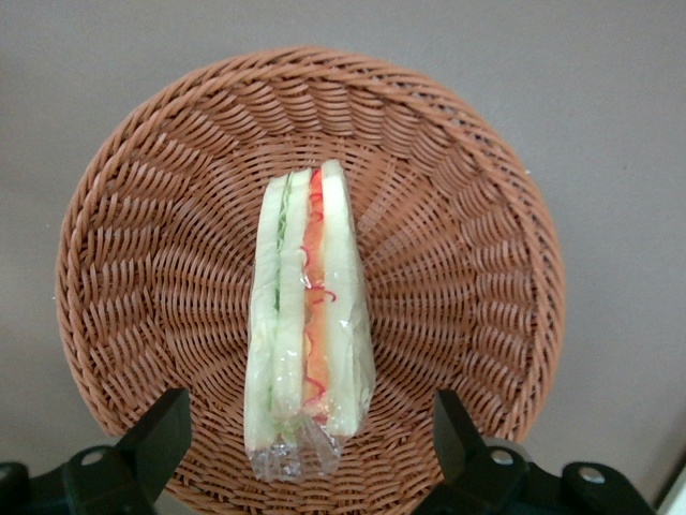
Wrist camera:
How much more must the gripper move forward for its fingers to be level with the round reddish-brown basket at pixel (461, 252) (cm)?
11.3cm
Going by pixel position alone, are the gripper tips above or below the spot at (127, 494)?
above
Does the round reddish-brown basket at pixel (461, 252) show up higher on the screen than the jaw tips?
yes
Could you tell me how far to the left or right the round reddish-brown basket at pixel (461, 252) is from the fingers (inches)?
3.4in to the right
